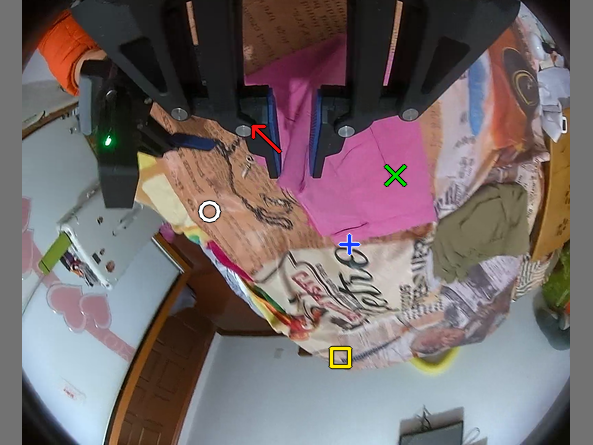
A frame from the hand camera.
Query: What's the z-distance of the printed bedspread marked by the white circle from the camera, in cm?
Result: 35.1
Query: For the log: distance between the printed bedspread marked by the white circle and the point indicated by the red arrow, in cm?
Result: 30.7
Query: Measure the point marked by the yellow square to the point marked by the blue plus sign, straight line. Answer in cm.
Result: 44.0
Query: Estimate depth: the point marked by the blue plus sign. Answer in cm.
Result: 34.8
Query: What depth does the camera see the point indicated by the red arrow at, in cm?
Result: 7.5
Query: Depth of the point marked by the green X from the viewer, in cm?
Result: 21.0
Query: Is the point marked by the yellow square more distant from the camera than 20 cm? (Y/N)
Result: Y
